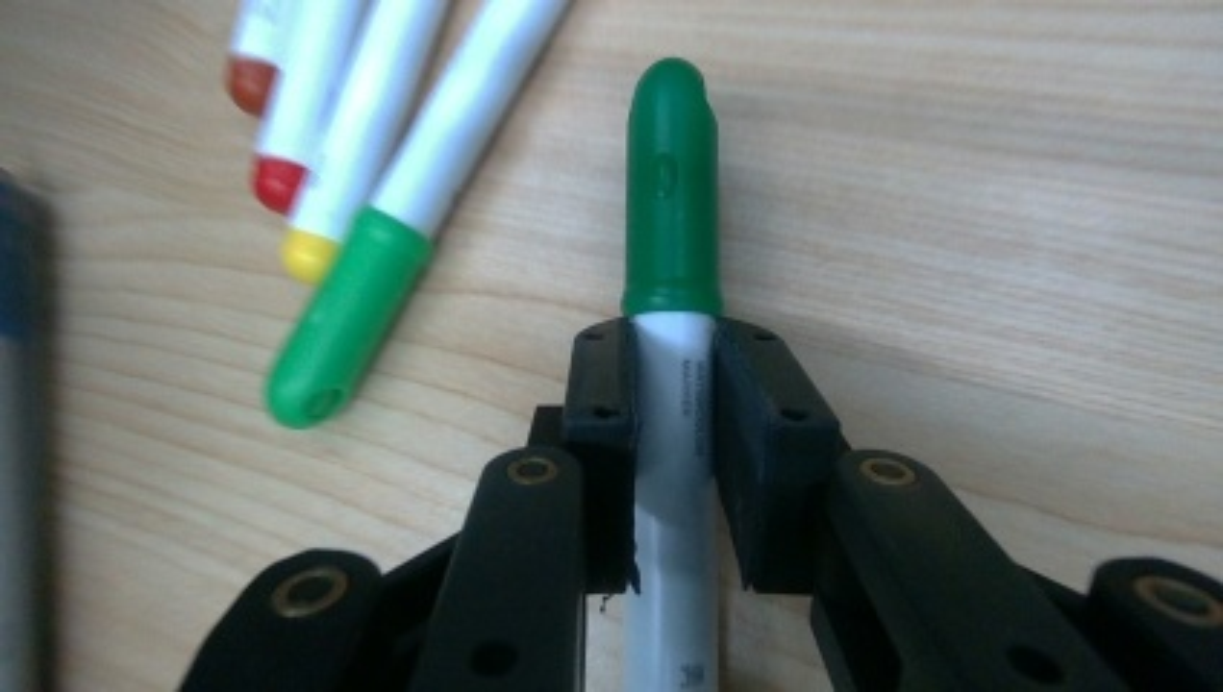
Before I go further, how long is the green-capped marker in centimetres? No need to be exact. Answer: 4 cm.
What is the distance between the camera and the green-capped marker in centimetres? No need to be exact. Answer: 10 cm.
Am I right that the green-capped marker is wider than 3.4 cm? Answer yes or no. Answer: No.
